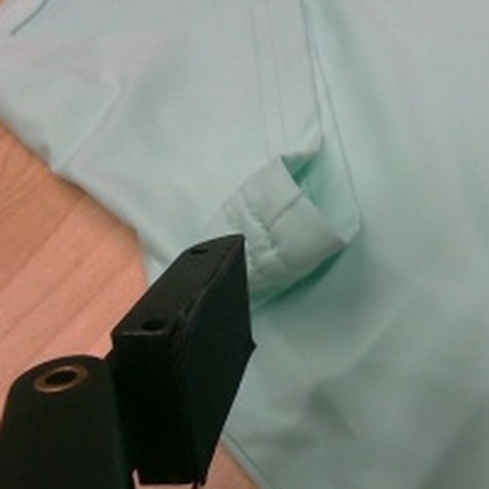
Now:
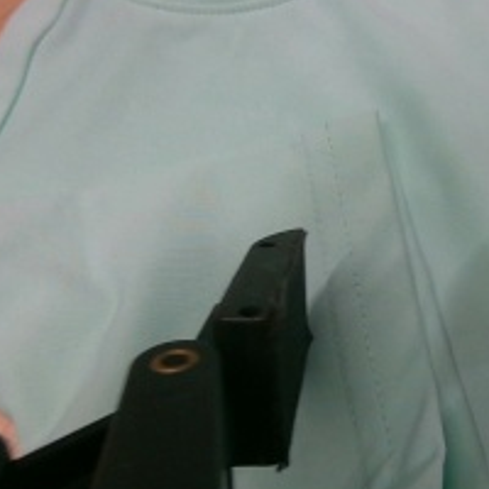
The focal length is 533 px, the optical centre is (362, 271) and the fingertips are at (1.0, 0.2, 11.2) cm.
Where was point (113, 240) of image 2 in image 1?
[122, 64]
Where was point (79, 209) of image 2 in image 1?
[98, 44]
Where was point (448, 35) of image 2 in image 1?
out of view
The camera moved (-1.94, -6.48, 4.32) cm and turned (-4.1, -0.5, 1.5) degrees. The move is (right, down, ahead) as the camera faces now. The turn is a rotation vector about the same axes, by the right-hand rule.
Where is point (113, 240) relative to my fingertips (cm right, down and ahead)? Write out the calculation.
Same point in image 1: (122, 64)
Lens distortion: small
Corrected for the turn = (122, 64) rotated by (4.1, 0.5, -1.5) degrees = (114, 26)
Disparity in y = 26 - 240 = -214 px
Pixels from centre = 26 - 271 = -245 px
Depth = (focal length · move down - pixels from centre · move ahead) / disparity = (533 · (-6.48) - (-245) · 4.32) / (-214) = (-3453.84 - (-1058.4)) / (-214) = -2395.44 / (-214) = 11.2 cm
Right of the camera = (x - centre x) · depth / focal length = (113 - 362) · 11.2 / 533 = -5.2 cm
Down from the camera = (y - centre y) · depth / focal length = (240 - 271) · 11.2 / 533 = -0.7 cm
Offset = (right, down, depth) - fingertips = (-5.2, -0.7, 11.2) - (1.0, 0.2, 11.2) = (-6.2, -0.9, 0.0) cm
Would closing now pinch that exact spot? no
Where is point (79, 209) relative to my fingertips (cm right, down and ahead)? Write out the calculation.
Same point in image 1: (98, 44)
Lens distortion: small
Corrected for the turn = (98, 44) rotated by (4.1, 0.5, -1.5) degrees = (89, 6)
Disparity in y = 6 - 209 = -203 px
Pixels from centre = 6 - 271 = -265 px
Depth = (focal length · move down - pixels from centre · move ahead) / disparity = (533 · (-6.48) - (-265) · 4.32) / (-203) = (-3453.84 - (-1144.8)) / (-203) = -2309.04 / (-203) = 11.4 cm
Right of the camera = (x - centre x) · depth / focal length = (79 - 362) · 11.4 / 533 = -6.1 cm
Down from the camera = (y - centre y) · depth / focal length = (209 - 271) · 11.4 / 533 = -1.3 cm
Offset = (right, down, depth) - fingertips = (-6.1, -1.3, 11.4) - (1.0, 0.2, 11.2) = (-7.1, -1.5, 0.2) cm
Would closing now pinch that exact spot? no
